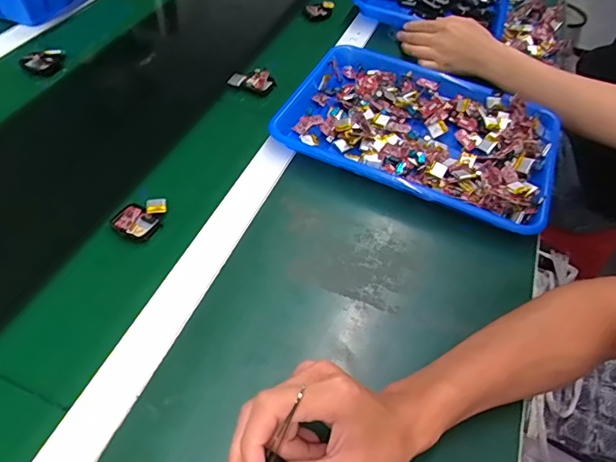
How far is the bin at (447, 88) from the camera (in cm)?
61.2
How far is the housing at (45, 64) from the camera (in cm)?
66.0
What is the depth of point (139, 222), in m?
0.49
